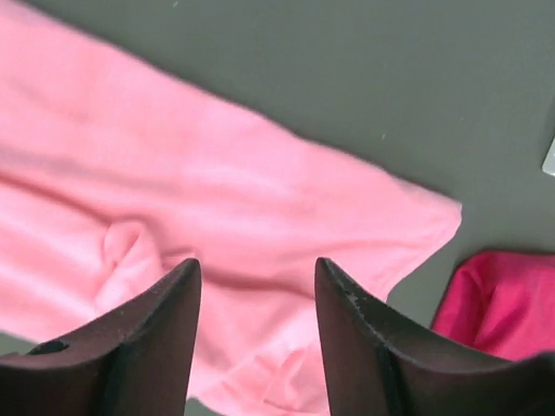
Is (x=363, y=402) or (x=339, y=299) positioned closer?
(x=363, y=402)

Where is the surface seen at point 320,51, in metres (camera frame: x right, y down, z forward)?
(0.028, -0.102, 0.275)

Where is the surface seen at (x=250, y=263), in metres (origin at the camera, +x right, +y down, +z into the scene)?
(-0.018, 0.038, 0.286)

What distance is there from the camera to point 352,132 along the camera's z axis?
29.4cm

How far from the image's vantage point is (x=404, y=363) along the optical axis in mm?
63

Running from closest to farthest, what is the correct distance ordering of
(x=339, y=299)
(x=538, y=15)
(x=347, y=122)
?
(x=339, y=299) < (x=347, y=122) < (x=538, y=15)

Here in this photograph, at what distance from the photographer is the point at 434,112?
311 millimetres

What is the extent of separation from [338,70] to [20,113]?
0.195 m

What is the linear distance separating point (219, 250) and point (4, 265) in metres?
0.128

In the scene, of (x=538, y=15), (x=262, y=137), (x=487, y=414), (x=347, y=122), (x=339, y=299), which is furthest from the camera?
(x=538, y=15)

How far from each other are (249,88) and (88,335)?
0.213m

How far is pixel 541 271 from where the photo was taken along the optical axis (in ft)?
1.085

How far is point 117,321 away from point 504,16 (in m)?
0.343

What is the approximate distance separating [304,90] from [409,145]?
0.091 meters

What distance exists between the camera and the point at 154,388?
8.4 centimetres

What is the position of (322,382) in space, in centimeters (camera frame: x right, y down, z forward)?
(3.3, 12.7, 30.5)

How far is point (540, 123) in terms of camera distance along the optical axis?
34.2 centimetres

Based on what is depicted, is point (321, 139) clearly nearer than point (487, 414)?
No

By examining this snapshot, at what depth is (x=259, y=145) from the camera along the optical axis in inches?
10.72

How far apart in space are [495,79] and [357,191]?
144 mm

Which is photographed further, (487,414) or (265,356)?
(265,356)

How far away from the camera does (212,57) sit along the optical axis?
255 mm

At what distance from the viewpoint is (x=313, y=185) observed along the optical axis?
0.937 ft
